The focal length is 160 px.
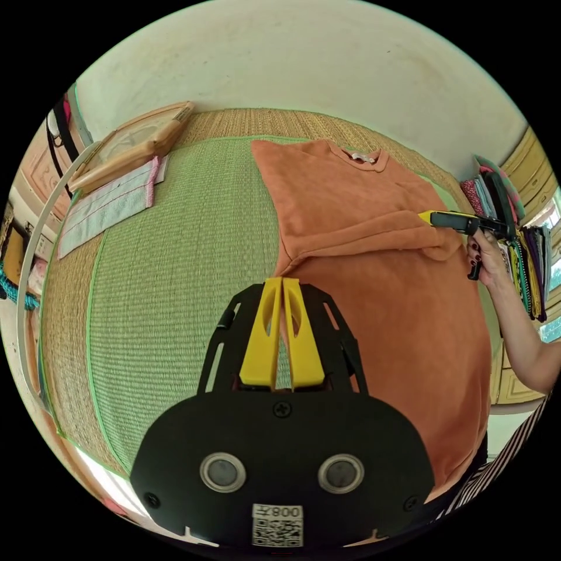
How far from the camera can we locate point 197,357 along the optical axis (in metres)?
0.189

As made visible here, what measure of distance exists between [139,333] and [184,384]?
0.101 meters

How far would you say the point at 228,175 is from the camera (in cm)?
27.3

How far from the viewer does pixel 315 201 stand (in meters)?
0.274

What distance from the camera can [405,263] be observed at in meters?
0.269

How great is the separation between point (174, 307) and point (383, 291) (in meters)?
0.324

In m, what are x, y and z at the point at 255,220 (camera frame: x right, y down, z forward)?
(-0.046, -0.107, 0.253)

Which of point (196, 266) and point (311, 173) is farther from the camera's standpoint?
point (311, 173)

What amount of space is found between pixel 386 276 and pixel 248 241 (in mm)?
238

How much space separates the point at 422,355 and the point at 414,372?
36 millimetres

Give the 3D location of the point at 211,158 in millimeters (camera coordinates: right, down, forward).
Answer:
(-164, -289, 283)

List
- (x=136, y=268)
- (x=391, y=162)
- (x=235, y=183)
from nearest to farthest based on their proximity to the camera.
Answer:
(x=136, y=268) → (x=235, y=183) → (x=391, y=162)

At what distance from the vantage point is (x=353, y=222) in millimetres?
269

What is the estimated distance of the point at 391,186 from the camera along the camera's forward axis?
0.339 meters

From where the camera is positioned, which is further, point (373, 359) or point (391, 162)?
point (391, 162)

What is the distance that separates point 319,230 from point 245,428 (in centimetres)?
26.1

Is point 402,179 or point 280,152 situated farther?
point 402,179

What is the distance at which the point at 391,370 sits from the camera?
0.204 metres

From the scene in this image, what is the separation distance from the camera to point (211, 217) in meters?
0.244

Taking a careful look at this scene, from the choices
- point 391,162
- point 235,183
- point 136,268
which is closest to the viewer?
point 136,268

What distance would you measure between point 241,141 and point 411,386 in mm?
631

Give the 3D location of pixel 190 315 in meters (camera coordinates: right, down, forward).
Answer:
(-0.127, 0.040, 0.203)

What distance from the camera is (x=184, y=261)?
8.64 inches
